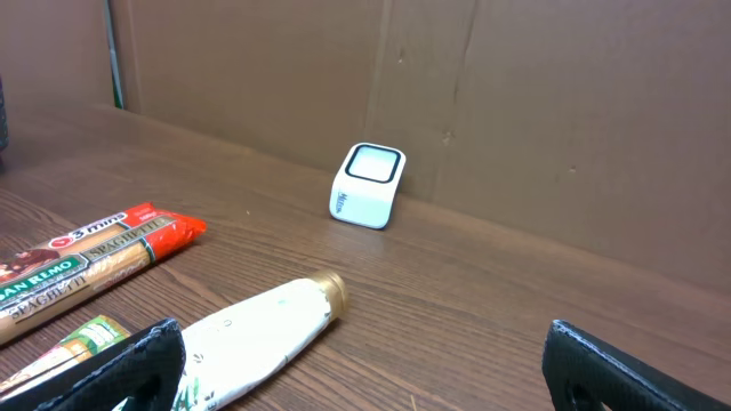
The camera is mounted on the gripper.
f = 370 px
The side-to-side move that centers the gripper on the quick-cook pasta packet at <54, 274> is ten inches to the left.
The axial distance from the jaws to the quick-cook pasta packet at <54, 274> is seven inches.
